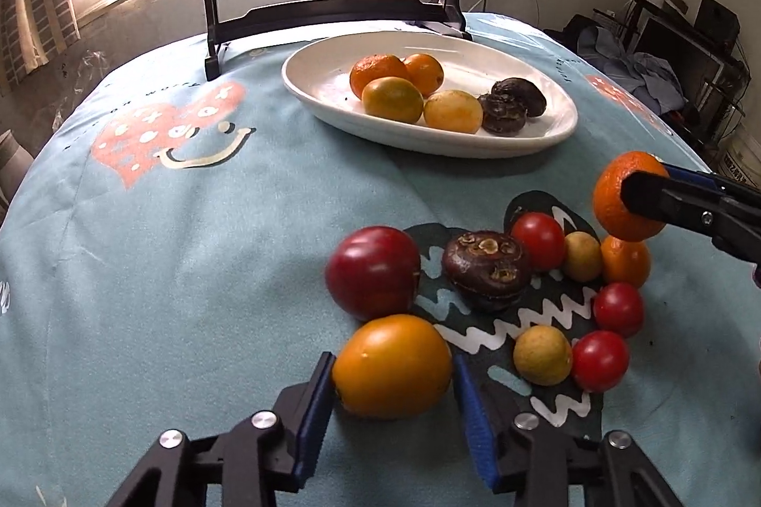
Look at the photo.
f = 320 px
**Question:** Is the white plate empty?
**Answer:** No, the white plate has several fruits on it.

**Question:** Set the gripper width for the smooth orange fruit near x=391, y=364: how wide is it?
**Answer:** 4.0 cm

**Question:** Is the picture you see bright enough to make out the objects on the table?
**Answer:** Yes, bright enough

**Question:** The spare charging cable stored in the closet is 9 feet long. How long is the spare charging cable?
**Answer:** 9 feet

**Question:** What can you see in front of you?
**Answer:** Assorted fruits, a plate, a tablecloth, a chair and black grippers

